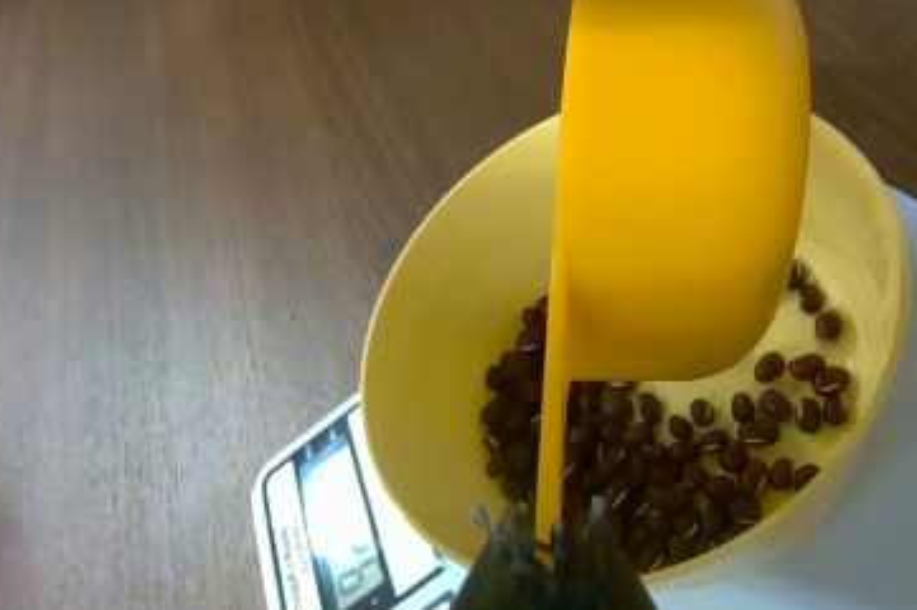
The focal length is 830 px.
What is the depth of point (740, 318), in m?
0.116
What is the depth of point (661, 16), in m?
0.111
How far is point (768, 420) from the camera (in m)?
0.185
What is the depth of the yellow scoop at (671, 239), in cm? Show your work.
Actual span ≈ 3.3 cm
Edges: (555, 232), (793, 248)
Apparent span = √((793 - 555)² + (248 - 232)²) = 239 px
Depth = focal length · actual span / apparent span = 830 · 3.3 / 239 = 11.5 cm
